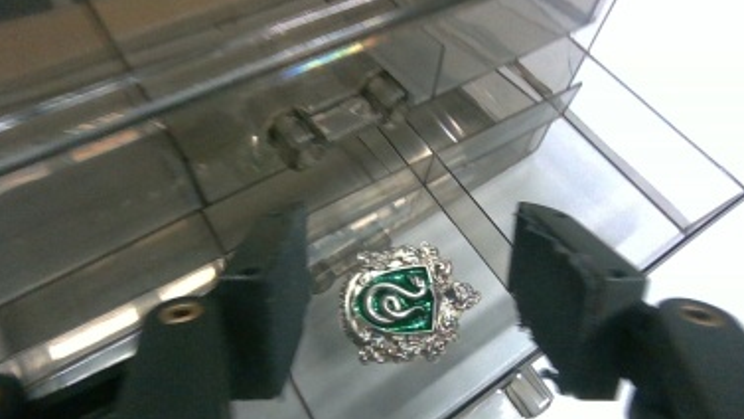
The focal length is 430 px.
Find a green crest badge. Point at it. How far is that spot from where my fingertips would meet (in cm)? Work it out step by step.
Where the fingertips would meet: at (410, 246), depth: about 11.2 cm
Green crest badge: at (403, 299), depth: about 12.4 cm
Ahead = object depth - fingertip depth = 12.4 - 11.2 = 1.2 cm
Right of the fingertips: about -0.1 cm
Down from the fingertips: about 1.6 cm
Distance = sqrt(ahead^2 + right^2 + down^2) = sqrt(1.2^2 + (-0.1)^2 + 1.6^2) = 2.0 cm
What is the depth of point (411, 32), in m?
0.10
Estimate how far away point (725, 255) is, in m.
0.19
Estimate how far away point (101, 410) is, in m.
0.06
